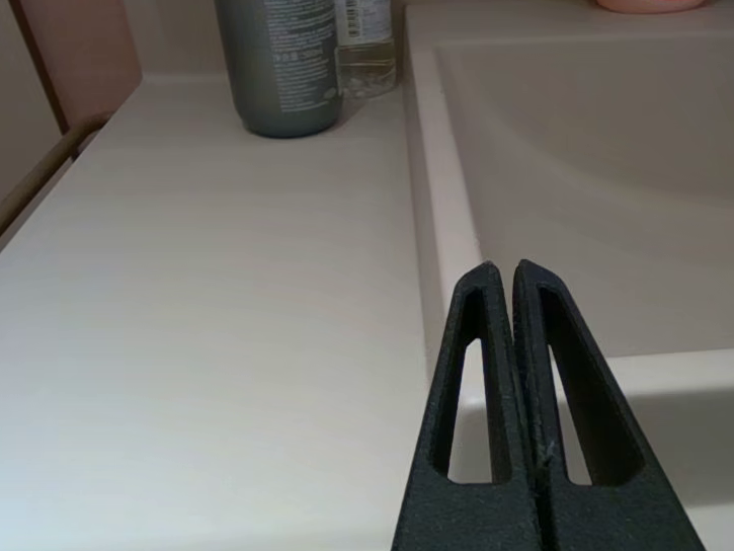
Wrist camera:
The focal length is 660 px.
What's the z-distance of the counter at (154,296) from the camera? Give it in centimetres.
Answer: 34.1cm
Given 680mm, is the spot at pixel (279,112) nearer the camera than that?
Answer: yes
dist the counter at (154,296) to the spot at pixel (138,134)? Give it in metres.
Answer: 0.199m
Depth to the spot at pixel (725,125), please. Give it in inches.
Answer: 18.3in
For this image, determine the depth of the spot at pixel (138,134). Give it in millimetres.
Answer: 497mm
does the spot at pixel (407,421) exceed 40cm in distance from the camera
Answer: no
